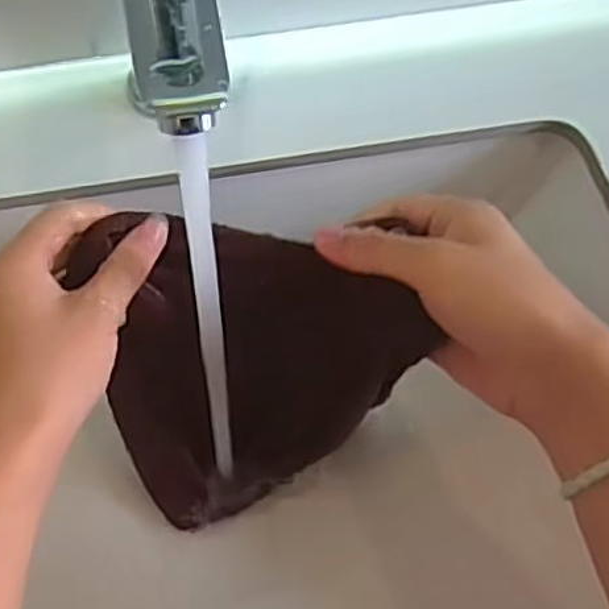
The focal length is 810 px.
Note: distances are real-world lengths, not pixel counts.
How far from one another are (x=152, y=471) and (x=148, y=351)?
75mm

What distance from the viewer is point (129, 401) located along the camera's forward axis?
45.5 centimetres

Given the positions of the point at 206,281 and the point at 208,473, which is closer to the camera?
the point at 206,281

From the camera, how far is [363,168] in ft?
1.75

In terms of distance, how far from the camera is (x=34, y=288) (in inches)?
13.90

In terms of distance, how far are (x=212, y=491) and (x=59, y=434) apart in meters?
0.17

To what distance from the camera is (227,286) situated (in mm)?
433

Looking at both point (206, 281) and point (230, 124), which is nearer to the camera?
point (206, 281)

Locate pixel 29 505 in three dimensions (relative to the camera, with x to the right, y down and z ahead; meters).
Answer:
(-0.111, 0.081, 0.317)

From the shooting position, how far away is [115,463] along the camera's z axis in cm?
50.7

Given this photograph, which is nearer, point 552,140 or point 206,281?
point 206,281

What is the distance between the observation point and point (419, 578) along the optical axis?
456mm

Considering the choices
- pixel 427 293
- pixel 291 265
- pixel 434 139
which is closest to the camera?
pixel 427 293

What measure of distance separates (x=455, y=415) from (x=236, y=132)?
0.22m

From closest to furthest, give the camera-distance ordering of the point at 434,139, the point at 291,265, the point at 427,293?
the point at 427,293
the point at 291,265
the point at 434,139

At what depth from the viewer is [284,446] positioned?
18.98 inches

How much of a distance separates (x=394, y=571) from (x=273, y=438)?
102 mm

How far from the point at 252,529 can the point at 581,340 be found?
0.783 feet

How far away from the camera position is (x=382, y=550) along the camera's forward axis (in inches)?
18.40

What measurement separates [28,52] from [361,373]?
0.27 metres

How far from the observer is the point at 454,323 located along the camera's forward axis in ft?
1.21

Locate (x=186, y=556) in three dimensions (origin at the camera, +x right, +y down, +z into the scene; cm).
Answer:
(-7.1, 15.1, 47.5)

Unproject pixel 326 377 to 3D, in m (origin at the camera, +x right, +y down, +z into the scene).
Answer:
(0.011, 0.041, 0.452)
